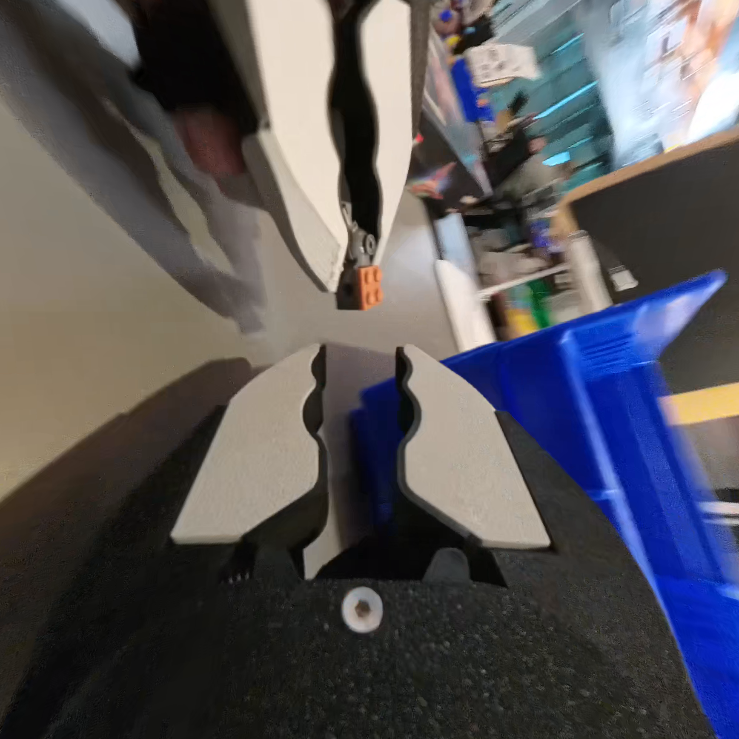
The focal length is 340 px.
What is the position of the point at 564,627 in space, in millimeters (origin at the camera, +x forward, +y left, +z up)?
(49, -28, -37)

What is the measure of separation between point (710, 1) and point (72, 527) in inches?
265.91

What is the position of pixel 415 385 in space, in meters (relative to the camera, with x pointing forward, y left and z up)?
(0.104, -0.014, -0.005)

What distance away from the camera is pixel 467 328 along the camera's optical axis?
484mm

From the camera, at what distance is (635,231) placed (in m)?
0.456

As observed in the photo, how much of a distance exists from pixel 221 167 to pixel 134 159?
6.8cm

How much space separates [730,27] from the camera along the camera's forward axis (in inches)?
111.18

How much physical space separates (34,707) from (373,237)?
138 mm

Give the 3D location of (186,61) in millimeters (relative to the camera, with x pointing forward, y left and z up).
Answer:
(98, 52, 89)

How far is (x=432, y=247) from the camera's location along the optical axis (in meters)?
0.473

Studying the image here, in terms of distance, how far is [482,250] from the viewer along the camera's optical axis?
500.7cm

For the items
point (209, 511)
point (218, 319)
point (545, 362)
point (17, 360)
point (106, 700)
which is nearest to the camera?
point (106, 700)

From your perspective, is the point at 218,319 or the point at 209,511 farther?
the point at 218,319

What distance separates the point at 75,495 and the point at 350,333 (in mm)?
178

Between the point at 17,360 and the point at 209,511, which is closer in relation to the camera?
the point at 209,511

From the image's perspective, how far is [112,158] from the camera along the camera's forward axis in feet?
0.462

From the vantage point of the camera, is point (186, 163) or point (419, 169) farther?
point (419, 169)

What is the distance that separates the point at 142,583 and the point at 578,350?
0.644 feet

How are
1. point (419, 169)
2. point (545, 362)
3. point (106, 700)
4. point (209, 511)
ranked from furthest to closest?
point (419, 169) → point (545, 362) → point (209, 511) → point (106, 700)

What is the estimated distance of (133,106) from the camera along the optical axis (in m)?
0.156

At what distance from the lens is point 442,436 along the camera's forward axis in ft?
0.283

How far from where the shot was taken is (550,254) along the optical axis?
4791 mm

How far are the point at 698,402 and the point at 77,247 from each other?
1.947 feet
